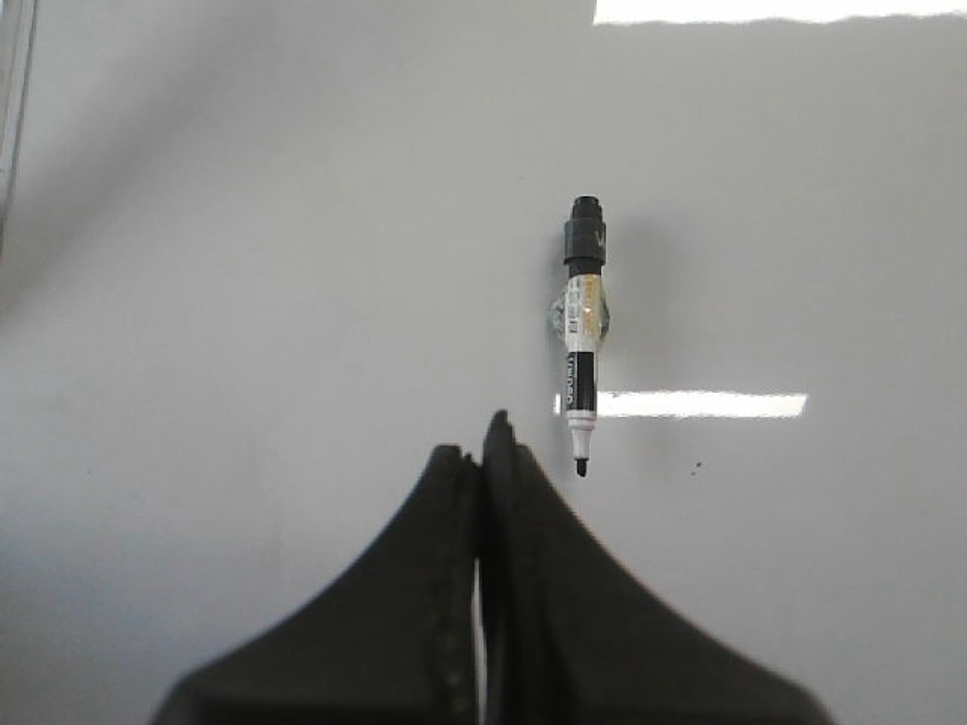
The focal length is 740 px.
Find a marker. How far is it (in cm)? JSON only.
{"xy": [585, 313], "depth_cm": 35.5}
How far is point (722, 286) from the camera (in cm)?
38.2
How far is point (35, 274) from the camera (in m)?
0.39
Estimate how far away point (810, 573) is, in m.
0.35
